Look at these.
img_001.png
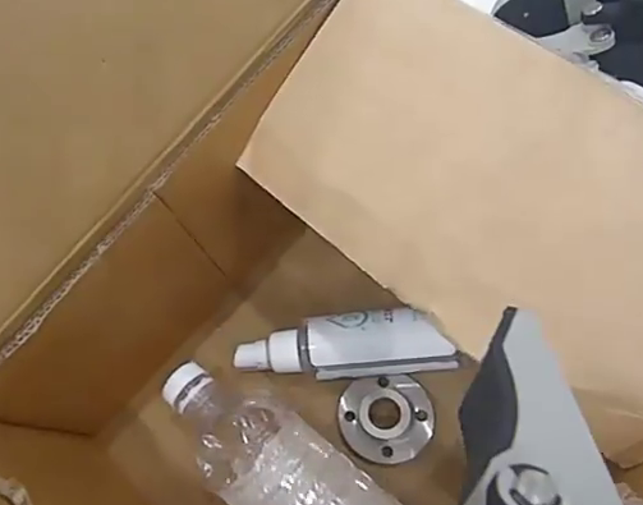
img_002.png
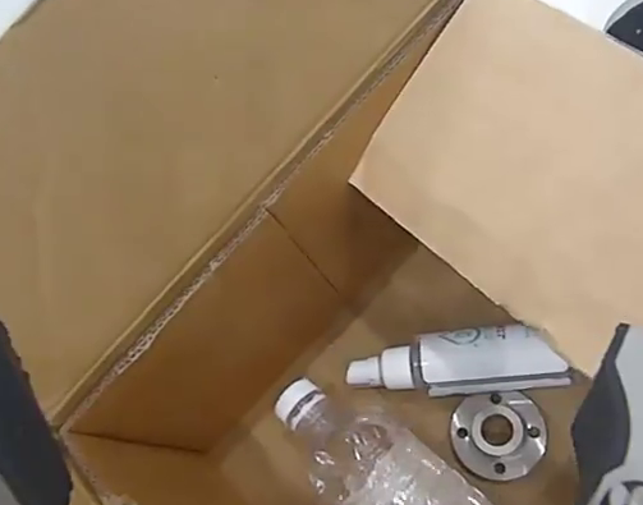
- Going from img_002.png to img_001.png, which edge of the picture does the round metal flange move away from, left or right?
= right
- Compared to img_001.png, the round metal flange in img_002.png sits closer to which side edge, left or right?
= right
